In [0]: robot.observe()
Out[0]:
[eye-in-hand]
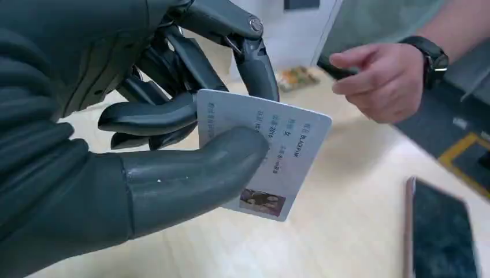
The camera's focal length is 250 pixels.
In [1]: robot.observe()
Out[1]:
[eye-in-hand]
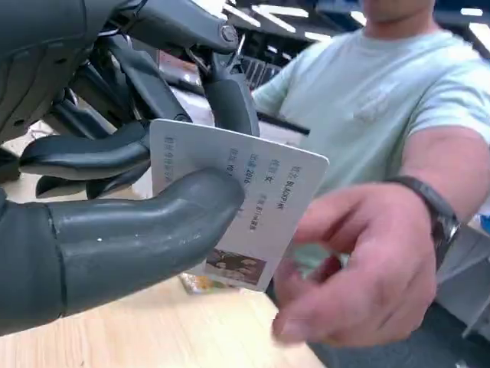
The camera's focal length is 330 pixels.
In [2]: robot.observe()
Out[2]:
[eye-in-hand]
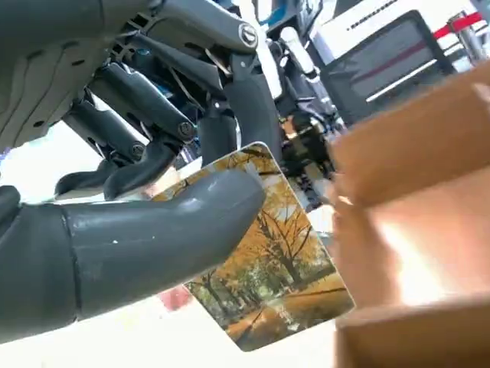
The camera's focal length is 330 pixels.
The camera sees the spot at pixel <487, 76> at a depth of 219 mm.
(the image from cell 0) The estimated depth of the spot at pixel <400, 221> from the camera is 295 mm.
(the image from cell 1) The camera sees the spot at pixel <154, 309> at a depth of 408 mm.
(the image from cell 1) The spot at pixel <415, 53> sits 613 mm from the camera.
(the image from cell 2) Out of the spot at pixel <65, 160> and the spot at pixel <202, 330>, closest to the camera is the spot at pixel <202, 330>.
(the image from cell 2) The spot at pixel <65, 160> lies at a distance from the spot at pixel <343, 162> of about 718 mm.
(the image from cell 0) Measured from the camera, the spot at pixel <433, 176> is 359 mm away.
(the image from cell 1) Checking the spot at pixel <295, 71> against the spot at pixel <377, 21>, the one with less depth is the spot at pixel <377, 21>.
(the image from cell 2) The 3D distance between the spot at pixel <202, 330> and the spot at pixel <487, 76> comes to 362 mm.
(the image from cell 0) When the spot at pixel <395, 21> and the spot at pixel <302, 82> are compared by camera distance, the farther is the spot at pixel <395, 21>.
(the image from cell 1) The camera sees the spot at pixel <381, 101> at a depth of 623 mm.
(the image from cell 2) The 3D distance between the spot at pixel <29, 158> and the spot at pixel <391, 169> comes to 823 mm.
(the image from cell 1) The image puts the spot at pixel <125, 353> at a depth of 335 mm.
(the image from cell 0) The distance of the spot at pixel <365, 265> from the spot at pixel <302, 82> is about 309 mm.
